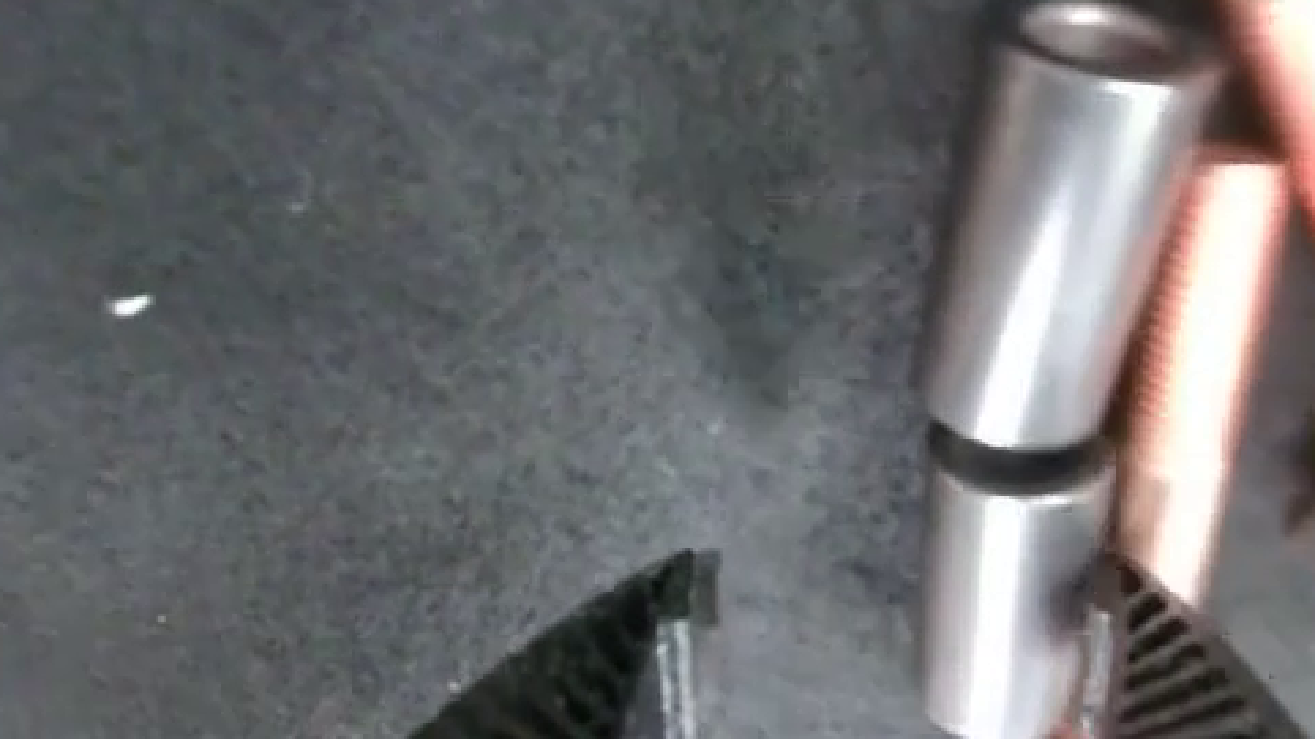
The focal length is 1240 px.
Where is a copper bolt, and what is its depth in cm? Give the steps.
Position in the image: (1199, 350)
Opposite edges: (1136, 359), (1250, 384)
Size in pixels = √((1250 - 1136)² + (384 - 359)²) = 117 px
Physical size ≈ 1.1 cm
Distance = focal length × physical size / size in pixels = 1240 × 1.1 / 117 = 11.7 cm
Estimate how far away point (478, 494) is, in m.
0.147
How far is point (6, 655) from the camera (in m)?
0.174
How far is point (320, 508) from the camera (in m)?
0.151
